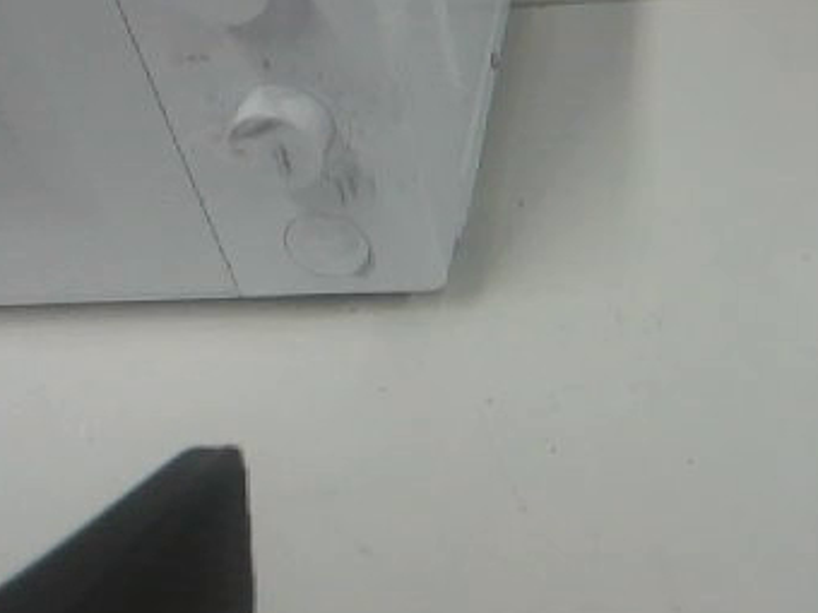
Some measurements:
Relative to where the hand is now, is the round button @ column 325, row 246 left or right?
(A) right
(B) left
B
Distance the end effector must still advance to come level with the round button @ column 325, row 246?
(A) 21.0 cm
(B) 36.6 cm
B
